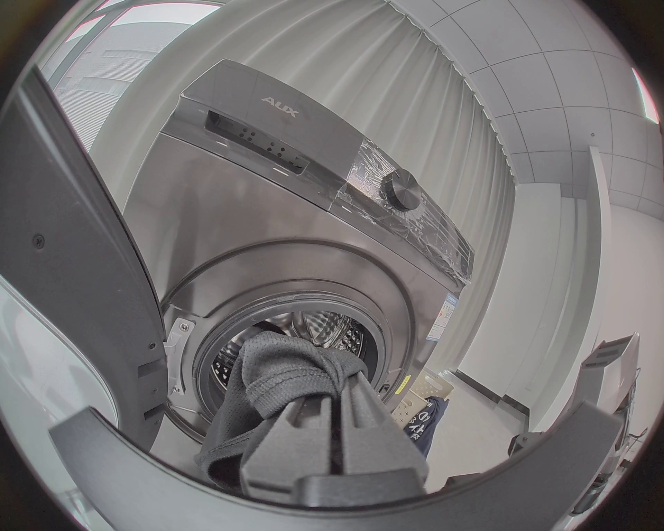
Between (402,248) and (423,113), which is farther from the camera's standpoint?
(423,113)

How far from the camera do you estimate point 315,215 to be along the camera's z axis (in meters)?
0.195

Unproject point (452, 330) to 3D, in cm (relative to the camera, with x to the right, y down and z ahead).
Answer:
(117.1, 62.9, 147.4)

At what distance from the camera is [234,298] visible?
0.188 meters

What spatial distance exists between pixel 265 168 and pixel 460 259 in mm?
375

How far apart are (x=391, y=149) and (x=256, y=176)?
88.3cm

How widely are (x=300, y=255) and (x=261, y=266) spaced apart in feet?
0.149

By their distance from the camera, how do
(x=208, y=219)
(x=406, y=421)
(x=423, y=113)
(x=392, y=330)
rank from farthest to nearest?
(x=423, y=113) → (x=406, y=421) → (x=392, y=330) → (x=208, y=219)

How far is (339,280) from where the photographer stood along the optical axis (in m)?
0.236

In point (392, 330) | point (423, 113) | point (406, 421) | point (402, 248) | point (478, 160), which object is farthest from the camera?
point (478, 160)

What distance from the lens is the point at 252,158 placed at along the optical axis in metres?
0.157

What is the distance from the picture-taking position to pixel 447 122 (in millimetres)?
923

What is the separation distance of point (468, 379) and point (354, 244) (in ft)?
8.338

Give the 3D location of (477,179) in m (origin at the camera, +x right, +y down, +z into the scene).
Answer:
(1.250, -0.740, 1.182)

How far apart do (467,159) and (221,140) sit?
167.5 cm

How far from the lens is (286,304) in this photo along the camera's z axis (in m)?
0.207

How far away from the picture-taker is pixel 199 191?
0.477 ft

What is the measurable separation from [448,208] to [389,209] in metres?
1.150

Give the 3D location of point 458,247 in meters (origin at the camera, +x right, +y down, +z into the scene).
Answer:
(0.255, -0.037, 0.314)

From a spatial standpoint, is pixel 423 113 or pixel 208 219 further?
pixel 423 113

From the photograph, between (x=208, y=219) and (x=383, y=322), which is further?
(x=383, y=322)

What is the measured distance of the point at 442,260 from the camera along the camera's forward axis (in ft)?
0.945

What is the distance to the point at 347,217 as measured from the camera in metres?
0.208
